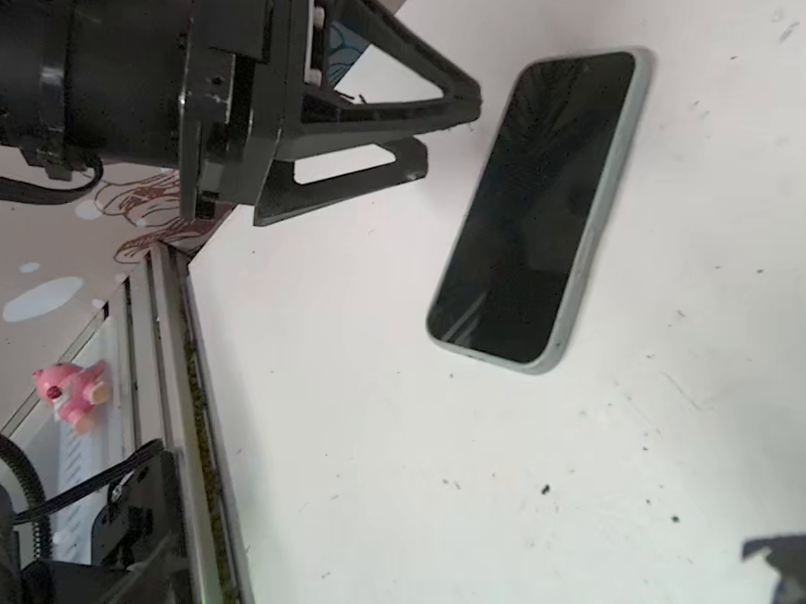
Q: What's the physical length of the phone located at (521, 256)? Report lengths in cm.
A: Roughly 15.1 cm at its longest.
Q: What's the depth to the phone located at (521, 256)? Report lengths in cm.
A: 28.5 cm, roughly.
